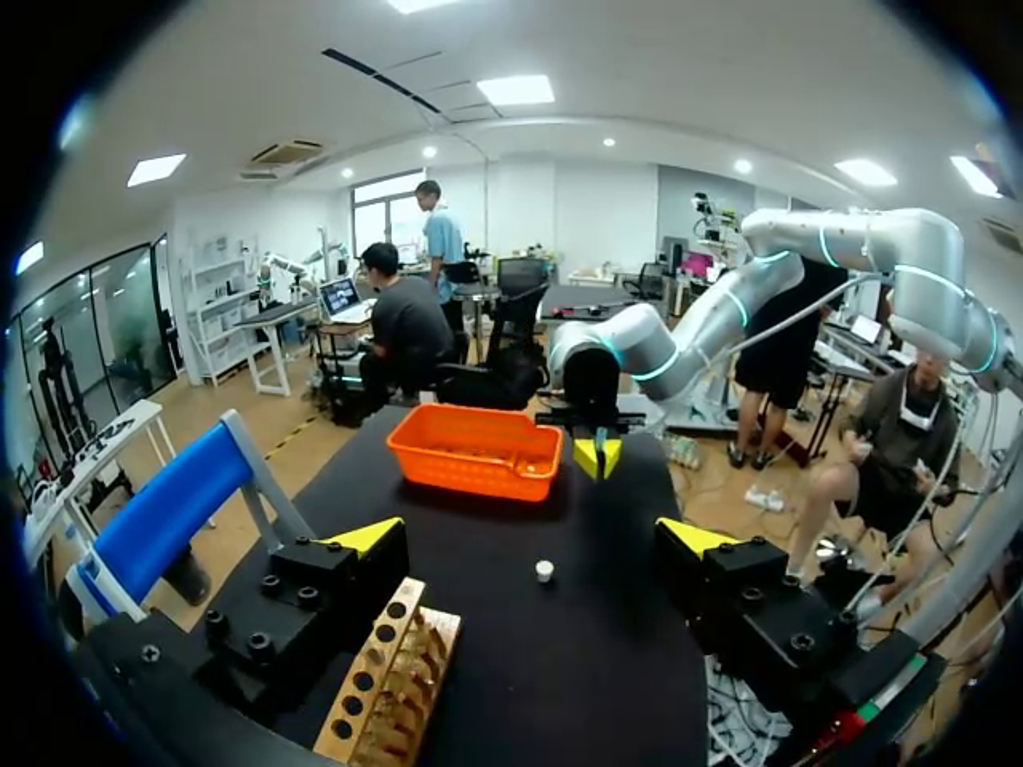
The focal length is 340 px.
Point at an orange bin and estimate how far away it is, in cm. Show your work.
Location: (499, 435)
Endpoints: (389, 439), (560, 461)
Size in pixels = √((560 − 389)² + (461 − 439)²) = 172 px
Actual size ≈ 32.1 cm
Depth = focal length × actual size / size in pixels = 340 × 32.1 / 172 = 63.5 cm
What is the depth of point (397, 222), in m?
5.064
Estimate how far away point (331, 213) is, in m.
4.653
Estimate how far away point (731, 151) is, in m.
2.654
